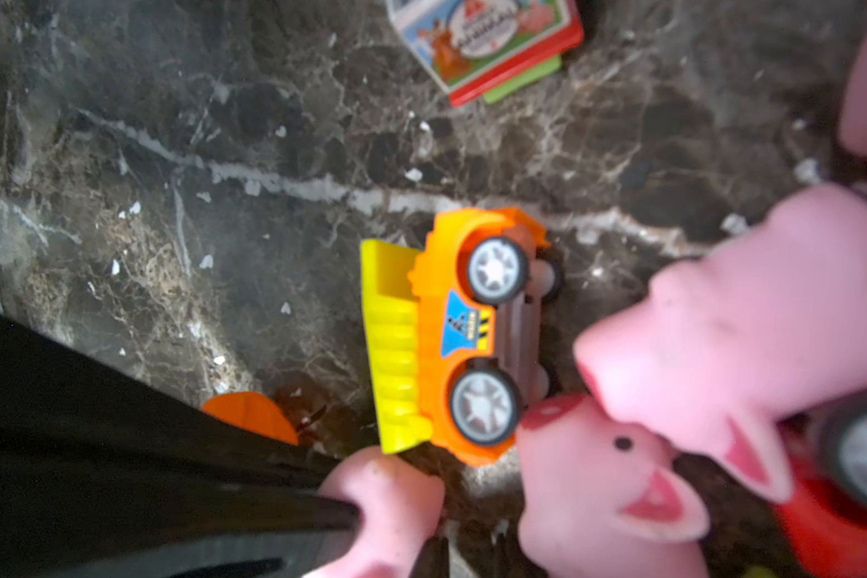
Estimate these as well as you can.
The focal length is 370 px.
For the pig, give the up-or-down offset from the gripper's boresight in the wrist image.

In the wrist view, the vertical jog that puts the tool tip in line with the pig is 1.5 cm up.

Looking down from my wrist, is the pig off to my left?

yes

